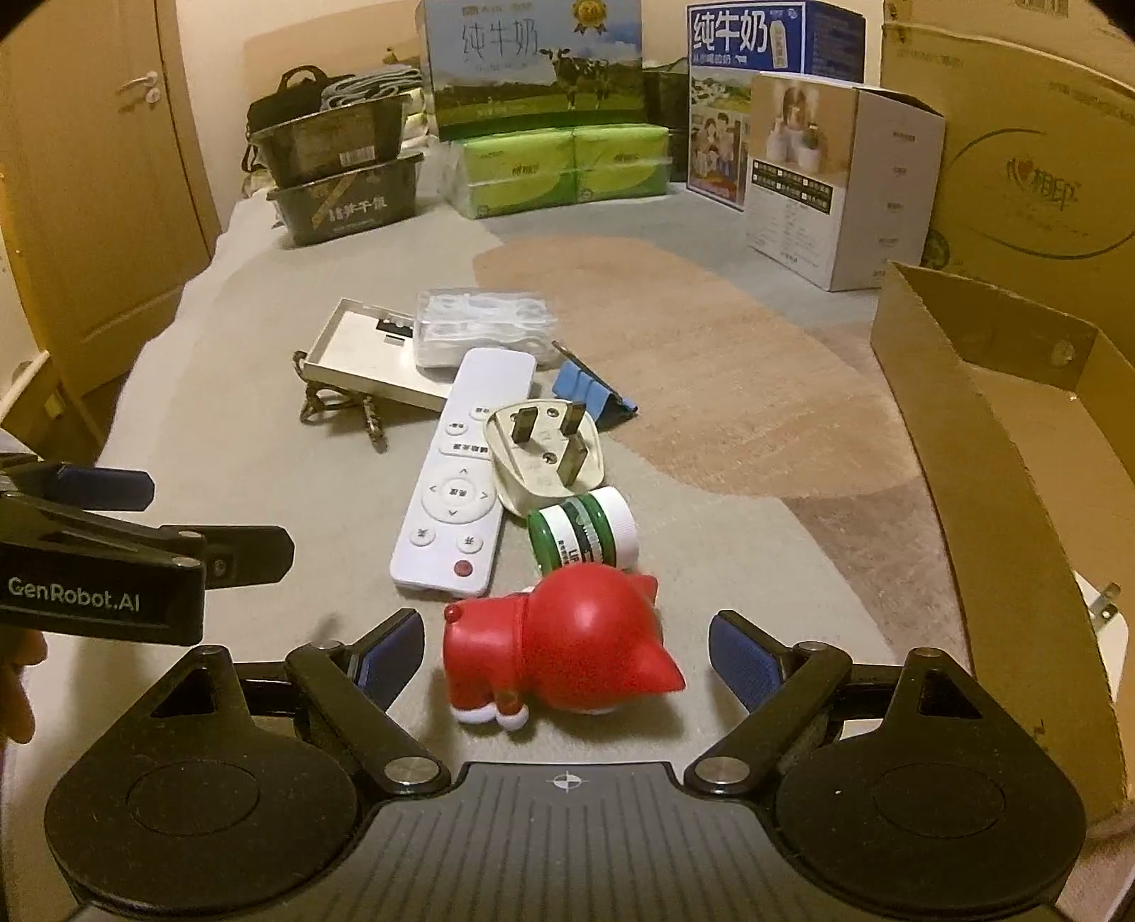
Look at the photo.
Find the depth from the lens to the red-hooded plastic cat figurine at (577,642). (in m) 0.132 m
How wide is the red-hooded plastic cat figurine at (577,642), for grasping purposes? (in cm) 3.7 cm
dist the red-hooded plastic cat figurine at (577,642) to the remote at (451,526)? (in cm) 9.1 cm
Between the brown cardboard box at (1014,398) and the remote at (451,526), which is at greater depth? The brown cardboard box
